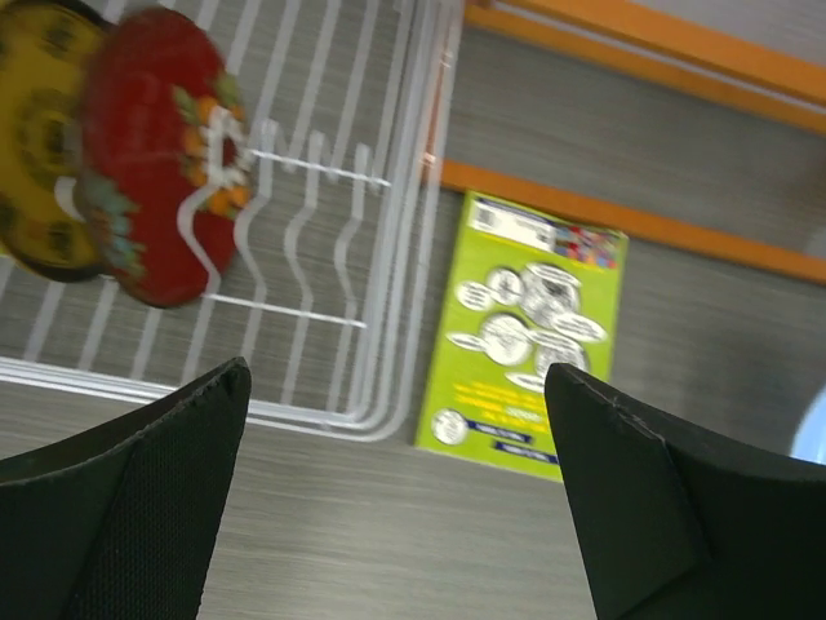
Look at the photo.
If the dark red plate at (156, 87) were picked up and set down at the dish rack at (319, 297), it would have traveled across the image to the right.
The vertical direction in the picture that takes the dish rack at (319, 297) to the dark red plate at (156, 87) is up.
